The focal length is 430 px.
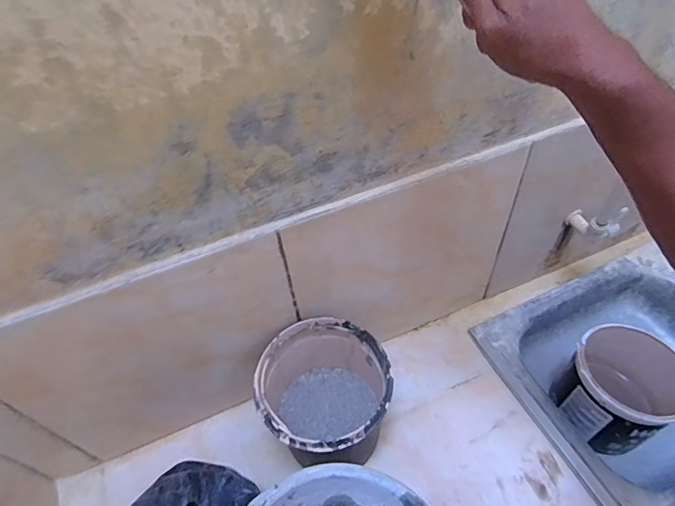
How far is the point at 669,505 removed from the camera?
637 mm

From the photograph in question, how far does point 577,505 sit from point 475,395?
214mm

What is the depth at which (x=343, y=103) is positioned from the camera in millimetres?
470

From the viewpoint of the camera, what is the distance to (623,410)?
0.690 metres

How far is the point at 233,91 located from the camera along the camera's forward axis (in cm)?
41.5

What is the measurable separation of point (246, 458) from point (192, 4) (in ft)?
2.202

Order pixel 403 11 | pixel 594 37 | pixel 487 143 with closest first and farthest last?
pixel 594 37
pixel 403 11
pixel 487 143

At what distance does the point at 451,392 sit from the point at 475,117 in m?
0.497

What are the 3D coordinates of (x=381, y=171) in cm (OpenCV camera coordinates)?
(5.7, -10.6, 56.2)

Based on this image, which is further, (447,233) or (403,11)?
(447,233)

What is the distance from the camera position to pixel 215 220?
510 mm

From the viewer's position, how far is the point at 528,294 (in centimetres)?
92.1

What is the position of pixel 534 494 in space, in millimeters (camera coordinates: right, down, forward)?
(308, 378, 676)

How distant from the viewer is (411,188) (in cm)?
59.4

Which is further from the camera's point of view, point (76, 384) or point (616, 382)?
point (616, 382)

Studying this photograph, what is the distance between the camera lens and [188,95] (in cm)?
40.3

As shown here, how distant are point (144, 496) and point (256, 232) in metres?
0.422

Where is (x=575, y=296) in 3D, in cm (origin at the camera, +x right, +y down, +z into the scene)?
(49.8, 9.2, 90.2)

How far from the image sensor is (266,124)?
1.484 ft

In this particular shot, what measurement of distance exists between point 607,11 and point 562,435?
2.073 ft

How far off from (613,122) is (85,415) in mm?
760

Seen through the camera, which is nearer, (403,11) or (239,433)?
(403,11)

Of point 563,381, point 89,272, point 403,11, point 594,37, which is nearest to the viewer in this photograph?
point 594,37
